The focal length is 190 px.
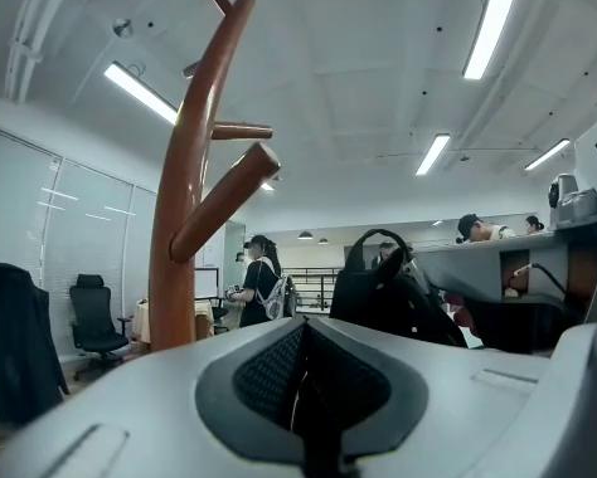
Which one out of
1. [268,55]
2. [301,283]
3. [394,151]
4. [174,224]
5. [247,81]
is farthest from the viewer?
[301,283]

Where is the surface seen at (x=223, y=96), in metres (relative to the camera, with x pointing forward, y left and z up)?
(2.410, 1.196, 2.206)

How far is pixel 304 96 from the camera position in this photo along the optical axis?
8.218ft

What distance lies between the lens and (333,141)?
3.613 metres

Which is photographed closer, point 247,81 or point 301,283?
point 247,81

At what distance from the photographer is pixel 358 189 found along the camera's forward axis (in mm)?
4719

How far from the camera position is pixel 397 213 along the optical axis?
4416mm

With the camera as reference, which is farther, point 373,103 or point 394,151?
point 394,151

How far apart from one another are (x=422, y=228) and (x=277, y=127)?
531.1 cm

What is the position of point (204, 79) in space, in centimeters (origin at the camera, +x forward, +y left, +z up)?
(13.4, 9.0, 14.7)

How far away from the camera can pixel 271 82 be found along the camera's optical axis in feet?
7.353

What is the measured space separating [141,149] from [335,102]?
10.555ft

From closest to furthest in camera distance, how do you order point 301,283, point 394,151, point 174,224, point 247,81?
point 174,224
point 247,81
point 394,151
point 301,283

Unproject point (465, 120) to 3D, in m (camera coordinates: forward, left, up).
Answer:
(2.435, -3.126, 2.201)

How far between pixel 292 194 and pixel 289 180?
440mm

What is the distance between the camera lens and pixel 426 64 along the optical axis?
165.1 centimetres

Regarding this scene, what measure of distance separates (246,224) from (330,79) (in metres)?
4.293

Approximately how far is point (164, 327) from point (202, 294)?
2917 millimetres

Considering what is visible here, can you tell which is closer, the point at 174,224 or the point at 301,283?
the point at 174,224

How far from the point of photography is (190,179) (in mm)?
128

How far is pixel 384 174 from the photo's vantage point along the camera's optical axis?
4.519m

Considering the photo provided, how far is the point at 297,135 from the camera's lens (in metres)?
3.449

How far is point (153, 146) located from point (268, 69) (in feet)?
7.296
